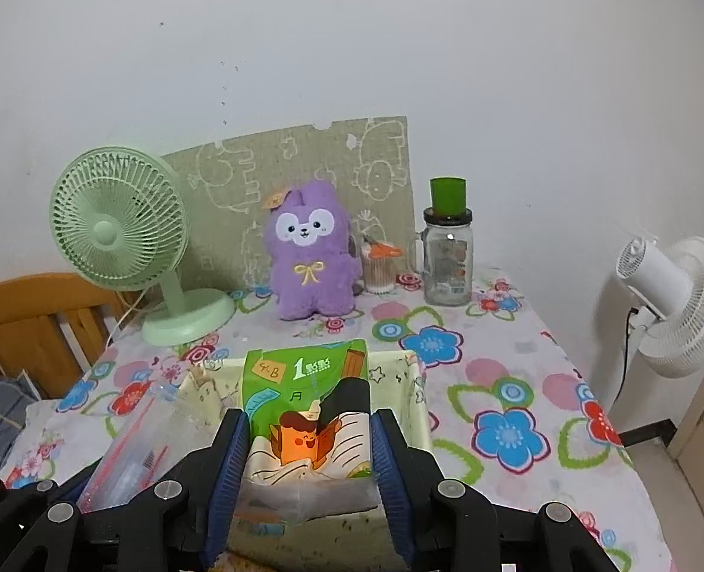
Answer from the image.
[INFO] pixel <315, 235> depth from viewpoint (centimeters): 54.5
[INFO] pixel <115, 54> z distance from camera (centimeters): 47.4
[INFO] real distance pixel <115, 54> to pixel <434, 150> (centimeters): 61.2
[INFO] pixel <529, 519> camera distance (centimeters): 6.8
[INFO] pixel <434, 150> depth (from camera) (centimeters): 58.8
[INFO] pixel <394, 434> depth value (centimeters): 9.9
